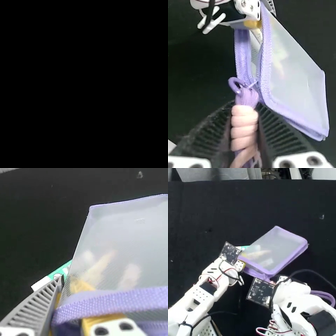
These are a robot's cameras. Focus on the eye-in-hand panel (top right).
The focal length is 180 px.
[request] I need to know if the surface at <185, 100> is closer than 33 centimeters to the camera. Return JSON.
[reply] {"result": true}
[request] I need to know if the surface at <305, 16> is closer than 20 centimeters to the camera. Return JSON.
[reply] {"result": false}
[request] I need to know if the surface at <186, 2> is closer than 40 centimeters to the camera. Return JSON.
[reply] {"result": true}
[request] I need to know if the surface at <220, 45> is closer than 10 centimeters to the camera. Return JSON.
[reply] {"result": false}
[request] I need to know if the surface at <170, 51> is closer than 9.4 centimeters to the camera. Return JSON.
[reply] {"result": false}
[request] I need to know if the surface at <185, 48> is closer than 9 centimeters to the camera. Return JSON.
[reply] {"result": false}
